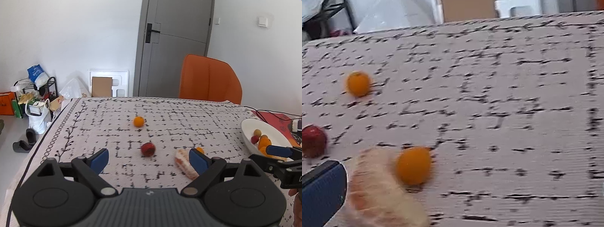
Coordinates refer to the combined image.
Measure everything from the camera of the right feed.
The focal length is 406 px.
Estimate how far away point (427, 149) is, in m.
0.27
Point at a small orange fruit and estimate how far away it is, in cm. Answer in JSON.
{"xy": [414, 165], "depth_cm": 25.5}
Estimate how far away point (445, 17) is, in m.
1.78
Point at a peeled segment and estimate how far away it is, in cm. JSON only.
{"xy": [386, 206], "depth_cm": 22.5}
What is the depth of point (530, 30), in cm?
44.3
